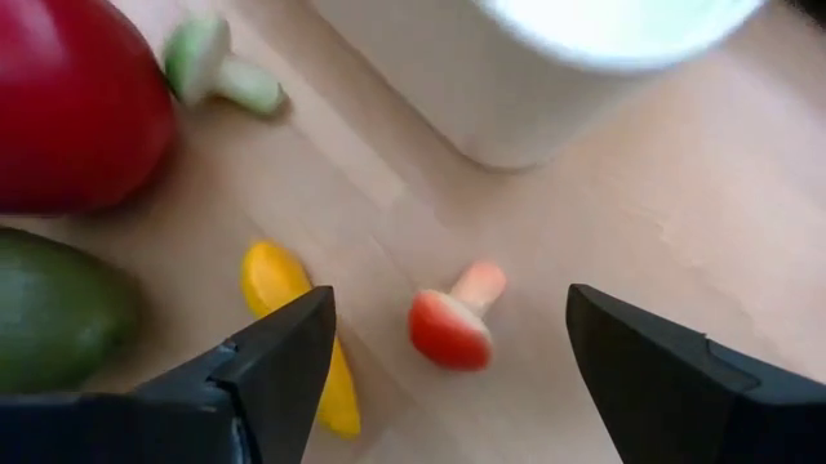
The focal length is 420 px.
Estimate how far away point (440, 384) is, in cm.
13.4
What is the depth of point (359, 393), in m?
0.134
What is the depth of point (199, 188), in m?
0.146
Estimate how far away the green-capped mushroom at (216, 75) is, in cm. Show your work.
Real span ≈ 2.3 cm
Edges: (184, 104), (239, 57)
Span in pixels = √((239 − 184)² + (104 − 57)²) = 72 px
Depth = focal length × real span ÷ span in pixels = 420 × 2.3 ÷ 72 = 13.4 cm
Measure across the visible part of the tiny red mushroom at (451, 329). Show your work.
Real span ≈ 3.0 cm
Edges: (444, 366), (462, 275)
Span in pixels = √((462 − 444)² + (366 − 275)²) = 93 px
